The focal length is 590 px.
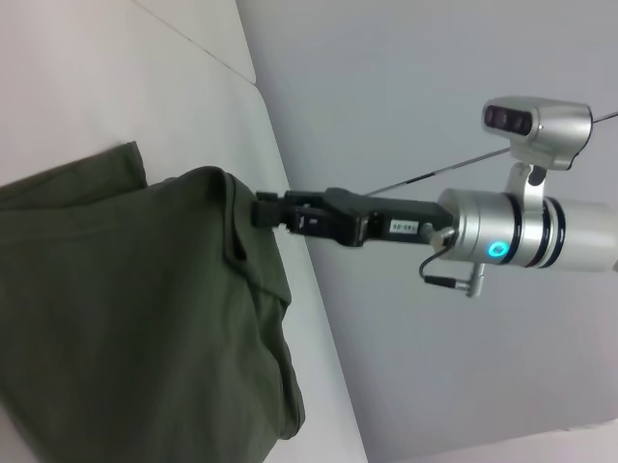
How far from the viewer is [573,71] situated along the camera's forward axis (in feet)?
2.474

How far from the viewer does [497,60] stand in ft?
2.559

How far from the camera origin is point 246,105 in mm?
774

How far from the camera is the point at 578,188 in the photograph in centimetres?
75.8

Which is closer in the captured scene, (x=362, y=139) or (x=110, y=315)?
(x=110, y=315)

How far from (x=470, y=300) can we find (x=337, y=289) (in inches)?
7.33

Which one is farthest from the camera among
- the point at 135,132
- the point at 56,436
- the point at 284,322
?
the point at 284,322

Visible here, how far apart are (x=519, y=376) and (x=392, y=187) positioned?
30.5cm

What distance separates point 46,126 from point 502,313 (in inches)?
24.59

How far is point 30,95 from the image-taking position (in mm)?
361

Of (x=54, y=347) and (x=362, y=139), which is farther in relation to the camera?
(x=362, y=139)

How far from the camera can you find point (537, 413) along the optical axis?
78.4 cm

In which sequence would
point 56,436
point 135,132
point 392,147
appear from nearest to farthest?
point 56,436 → point 135,132 → point 392,147

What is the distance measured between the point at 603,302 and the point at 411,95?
0.367 metres

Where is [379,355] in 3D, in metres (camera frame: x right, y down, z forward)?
(0.110, 0.173, 0.842)

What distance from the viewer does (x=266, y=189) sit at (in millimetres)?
749

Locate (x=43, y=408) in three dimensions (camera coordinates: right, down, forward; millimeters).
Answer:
(-119, 80, 274)

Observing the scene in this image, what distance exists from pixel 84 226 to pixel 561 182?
622mm

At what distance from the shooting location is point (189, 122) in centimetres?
57.8

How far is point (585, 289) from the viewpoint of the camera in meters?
0.760

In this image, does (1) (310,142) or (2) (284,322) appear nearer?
(2) (284,322)

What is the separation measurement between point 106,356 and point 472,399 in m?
0.617

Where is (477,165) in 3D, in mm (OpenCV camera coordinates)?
(235, -94, 793)
